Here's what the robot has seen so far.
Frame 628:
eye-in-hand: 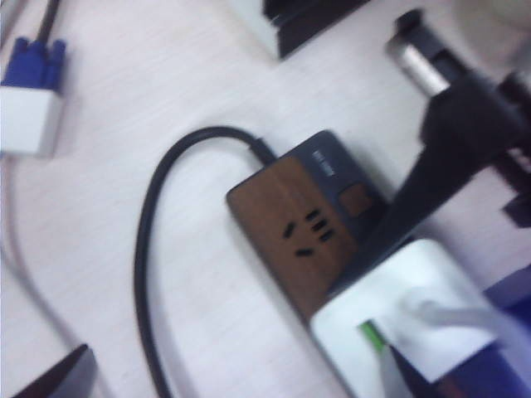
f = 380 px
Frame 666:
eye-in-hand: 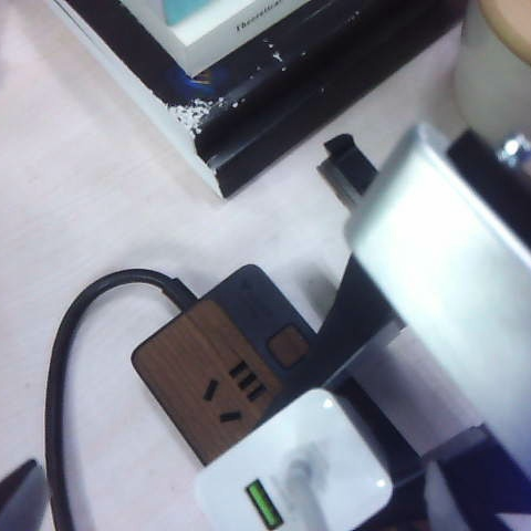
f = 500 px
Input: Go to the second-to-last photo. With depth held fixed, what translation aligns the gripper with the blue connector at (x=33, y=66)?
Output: 14.0 cm left and 3.8 cm up to line up with the blue connector at (x=33, y=66).
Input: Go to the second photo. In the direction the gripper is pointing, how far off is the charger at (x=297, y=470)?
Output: Around 3.0 cm forward.
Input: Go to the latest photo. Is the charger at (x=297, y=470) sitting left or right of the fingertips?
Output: Should be right.
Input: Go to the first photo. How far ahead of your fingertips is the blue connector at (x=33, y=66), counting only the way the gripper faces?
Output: The blue connector at (x=33, y=66): 17.7 cm.
